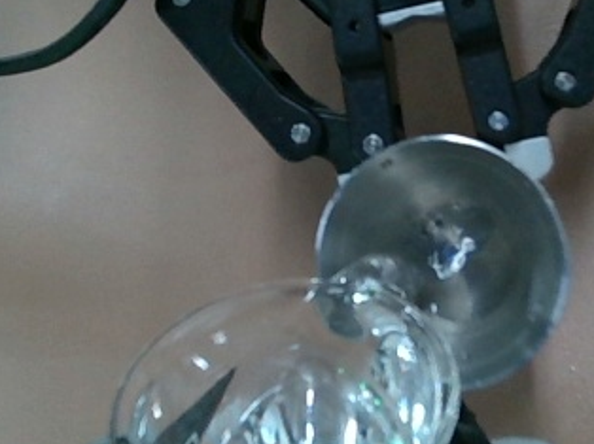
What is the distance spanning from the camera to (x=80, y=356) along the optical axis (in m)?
0.331

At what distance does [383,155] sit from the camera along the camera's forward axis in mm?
141

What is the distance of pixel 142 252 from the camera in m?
0.327

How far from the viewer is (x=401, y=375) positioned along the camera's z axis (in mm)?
134

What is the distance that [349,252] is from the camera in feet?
0.516

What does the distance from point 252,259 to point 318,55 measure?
0.292 feet

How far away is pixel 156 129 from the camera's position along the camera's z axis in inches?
13.34

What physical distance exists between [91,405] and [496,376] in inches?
8.64

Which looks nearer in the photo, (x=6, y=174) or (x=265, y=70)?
(x=265, y=70)

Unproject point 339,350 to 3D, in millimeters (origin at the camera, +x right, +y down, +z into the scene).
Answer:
(8, 24, 141)

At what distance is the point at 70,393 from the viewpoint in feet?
1.078

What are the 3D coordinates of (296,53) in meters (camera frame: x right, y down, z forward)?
(0.000, -0.072, 0.311)

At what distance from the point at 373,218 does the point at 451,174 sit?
0.020 meters

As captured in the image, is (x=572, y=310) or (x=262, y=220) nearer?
(x=572, y=310)

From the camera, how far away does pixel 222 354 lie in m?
0.142

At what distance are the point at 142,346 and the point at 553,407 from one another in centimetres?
16.6

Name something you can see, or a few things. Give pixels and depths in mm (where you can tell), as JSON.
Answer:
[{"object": "jigger", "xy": [443, 244], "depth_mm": 148}, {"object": "glass", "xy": [284, 435]}]

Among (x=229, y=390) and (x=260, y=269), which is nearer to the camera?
(x=229, y=390)
